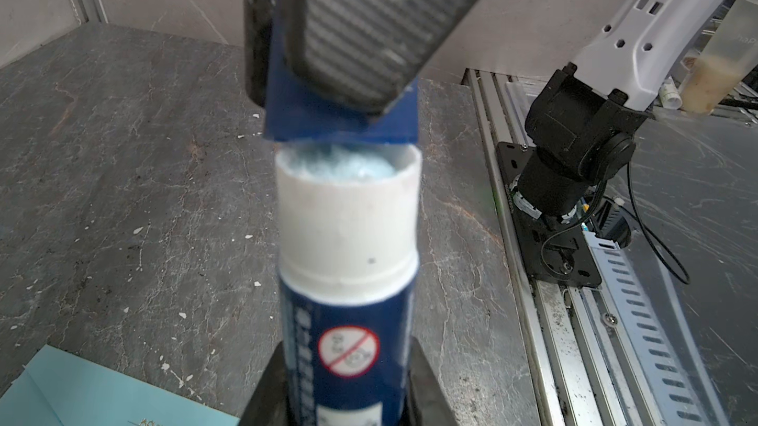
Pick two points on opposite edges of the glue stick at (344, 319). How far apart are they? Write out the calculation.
Physical size ≈ 2.2 cm
Edge pixels: (282, 319), (411, 319)
Size in the image = 411 − 282 = 129 px
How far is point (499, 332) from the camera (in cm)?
30.4
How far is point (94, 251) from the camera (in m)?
0.318
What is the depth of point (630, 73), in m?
0.283
